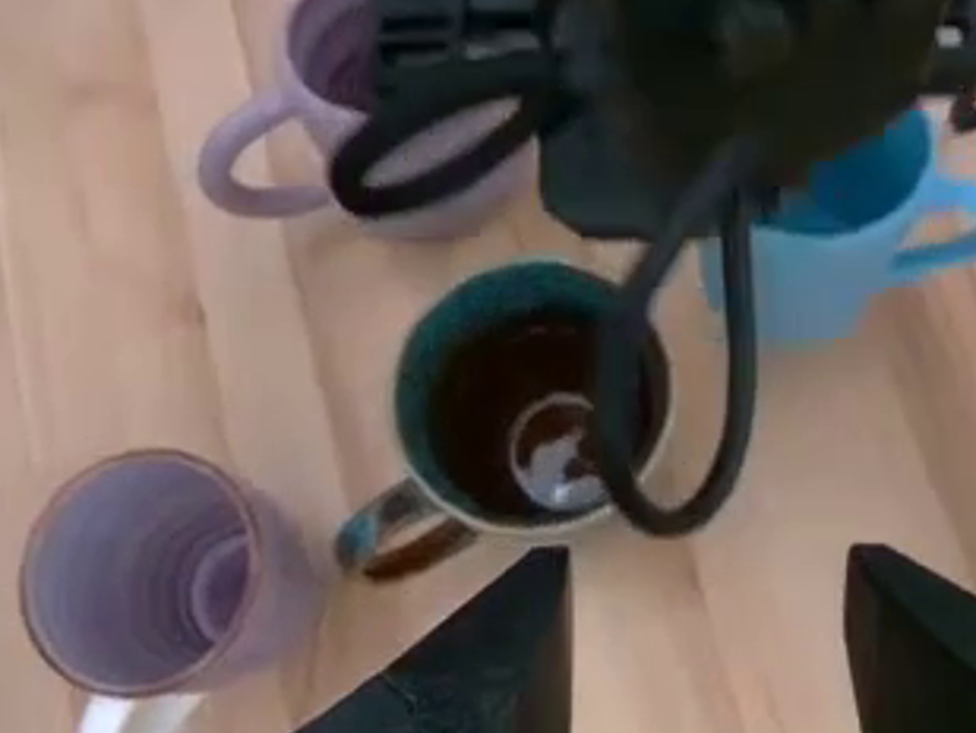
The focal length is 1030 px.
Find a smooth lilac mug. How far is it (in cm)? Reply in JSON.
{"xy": [320, 96], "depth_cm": 42.8}
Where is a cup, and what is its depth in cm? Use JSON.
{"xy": [172, 592], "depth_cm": 43.1}
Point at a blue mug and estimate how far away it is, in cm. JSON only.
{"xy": [832, 257], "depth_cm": 36.5}
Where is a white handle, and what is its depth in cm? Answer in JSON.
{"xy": [131, 728], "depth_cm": 36.2}
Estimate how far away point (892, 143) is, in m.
0.38
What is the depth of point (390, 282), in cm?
48.6
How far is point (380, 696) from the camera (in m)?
0.07
